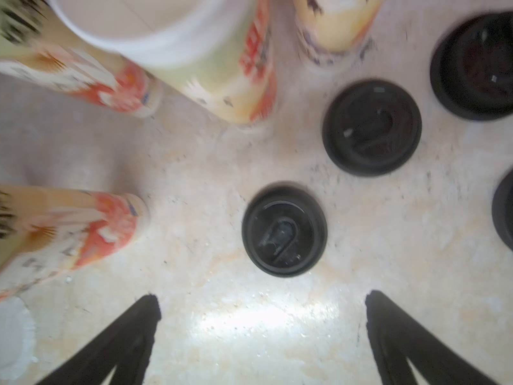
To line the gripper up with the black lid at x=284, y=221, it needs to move 2 centimetres right.
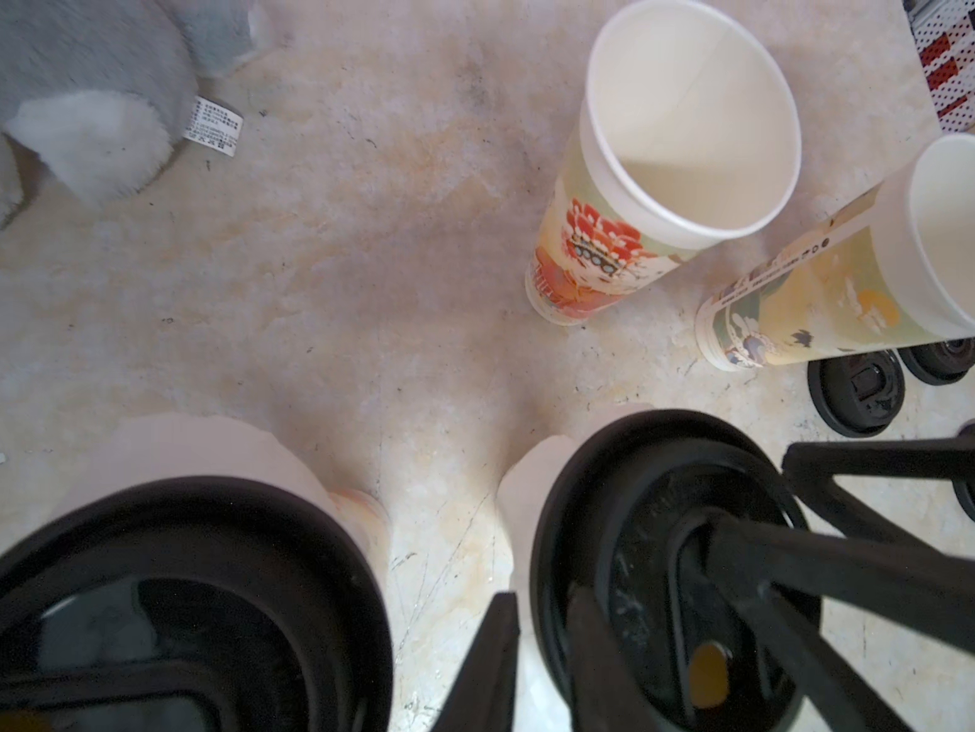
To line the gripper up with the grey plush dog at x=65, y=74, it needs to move 22 centimetres left.
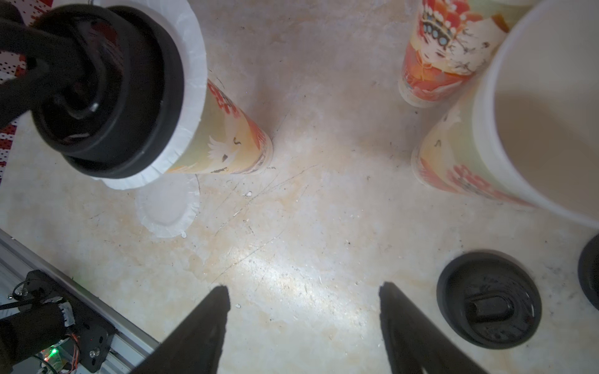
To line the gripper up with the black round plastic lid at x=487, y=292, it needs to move 18 centimetres right.
